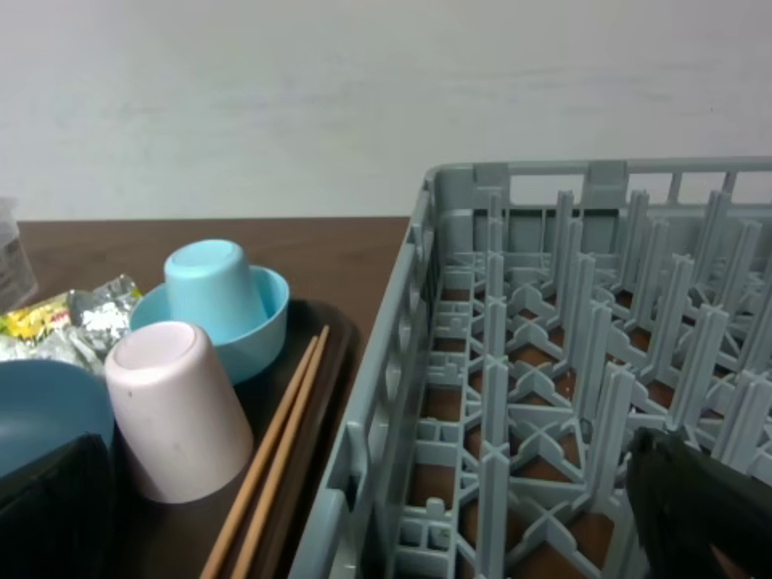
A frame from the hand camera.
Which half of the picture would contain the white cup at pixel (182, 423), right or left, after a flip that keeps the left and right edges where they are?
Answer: left
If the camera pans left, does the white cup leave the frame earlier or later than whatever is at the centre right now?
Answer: later
